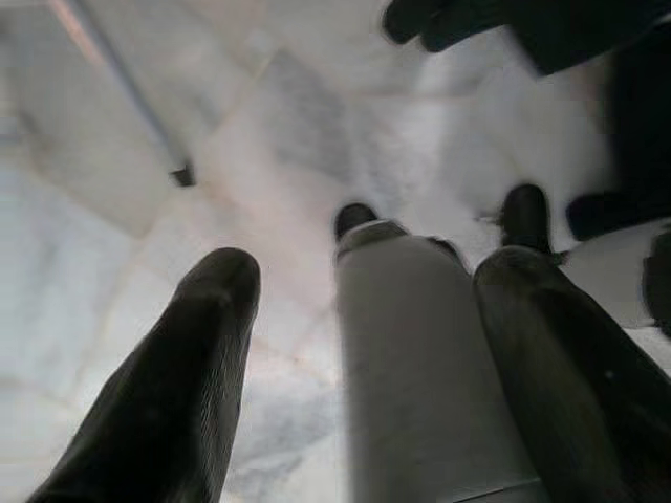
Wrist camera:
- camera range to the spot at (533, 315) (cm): 7
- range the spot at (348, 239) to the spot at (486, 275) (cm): 20
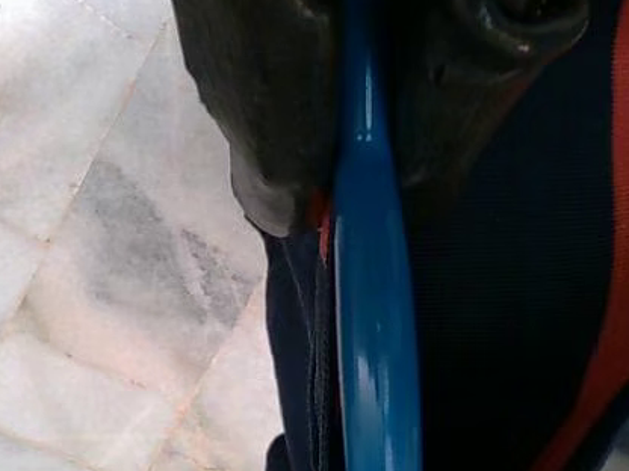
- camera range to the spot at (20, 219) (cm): 72
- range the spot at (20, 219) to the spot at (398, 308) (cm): 75
